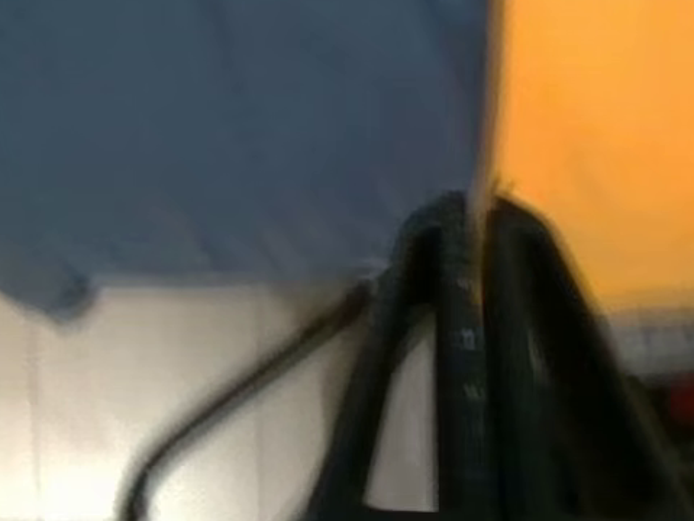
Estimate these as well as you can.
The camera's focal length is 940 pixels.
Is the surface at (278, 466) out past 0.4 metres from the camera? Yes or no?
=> yes
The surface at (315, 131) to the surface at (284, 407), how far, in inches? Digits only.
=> 24.3
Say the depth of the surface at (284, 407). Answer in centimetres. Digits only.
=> 88.9
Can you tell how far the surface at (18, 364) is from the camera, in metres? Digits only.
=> 0.879
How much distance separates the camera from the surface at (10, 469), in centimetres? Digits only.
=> 88.8
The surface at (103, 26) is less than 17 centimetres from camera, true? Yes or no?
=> no
